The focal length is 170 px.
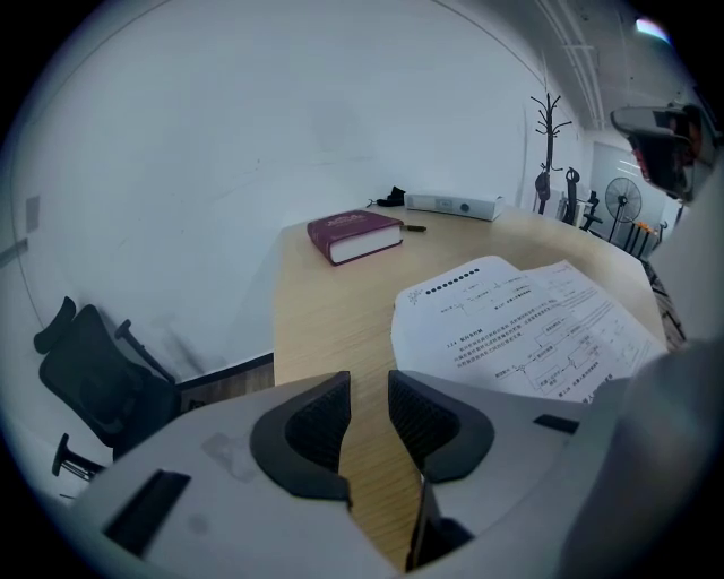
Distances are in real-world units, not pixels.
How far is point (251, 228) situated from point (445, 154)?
104.0cm

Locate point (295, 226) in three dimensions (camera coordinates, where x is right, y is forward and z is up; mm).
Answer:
(-268, 623, 240)

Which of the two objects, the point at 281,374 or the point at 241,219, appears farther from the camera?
the point at 241,219

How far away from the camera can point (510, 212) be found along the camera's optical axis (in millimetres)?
504

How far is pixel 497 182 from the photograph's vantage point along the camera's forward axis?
1.000 metres

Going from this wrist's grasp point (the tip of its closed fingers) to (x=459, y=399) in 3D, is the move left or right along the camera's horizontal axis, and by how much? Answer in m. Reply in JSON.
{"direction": "right", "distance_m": 0.037}

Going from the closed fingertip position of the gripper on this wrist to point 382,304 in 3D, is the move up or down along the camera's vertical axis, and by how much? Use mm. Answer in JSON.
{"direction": "up", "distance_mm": 33}

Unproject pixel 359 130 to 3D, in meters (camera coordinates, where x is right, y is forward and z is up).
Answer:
(-0.020, 0.557, 0.650)

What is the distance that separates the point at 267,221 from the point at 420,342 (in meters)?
0.718

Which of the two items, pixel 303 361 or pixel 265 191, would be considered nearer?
pixel 303 361

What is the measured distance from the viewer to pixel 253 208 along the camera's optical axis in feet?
1.853

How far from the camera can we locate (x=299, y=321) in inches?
7.69

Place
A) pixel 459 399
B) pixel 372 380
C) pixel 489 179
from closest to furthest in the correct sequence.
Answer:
pixel 459 399 < pixel 372 380 < pixel 489 179

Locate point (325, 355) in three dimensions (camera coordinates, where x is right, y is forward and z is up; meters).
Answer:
(-0.037, 0.153, -0.065)

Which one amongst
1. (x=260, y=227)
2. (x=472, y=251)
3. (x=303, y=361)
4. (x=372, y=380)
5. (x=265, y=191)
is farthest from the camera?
(x=260, y=227)

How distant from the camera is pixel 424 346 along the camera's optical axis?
13.8 centimetres

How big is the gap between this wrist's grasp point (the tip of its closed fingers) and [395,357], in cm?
3.8

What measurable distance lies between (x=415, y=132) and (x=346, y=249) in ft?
2.664

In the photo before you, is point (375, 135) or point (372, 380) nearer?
point (372, 380)

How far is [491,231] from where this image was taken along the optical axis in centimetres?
35.0

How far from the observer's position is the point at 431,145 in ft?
2.284

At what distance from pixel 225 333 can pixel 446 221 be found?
111.9 centimetres

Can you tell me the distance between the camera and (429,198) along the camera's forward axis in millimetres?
514

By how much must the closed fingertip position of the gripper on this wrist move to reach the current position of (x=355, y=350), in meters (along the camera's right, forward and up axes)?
(-0.016, 0.044, -0.005)

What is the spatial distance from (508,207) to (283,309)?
2.929 feet

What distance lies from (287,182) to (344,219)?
1.302 feet

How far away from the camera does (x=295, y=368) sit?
144mm
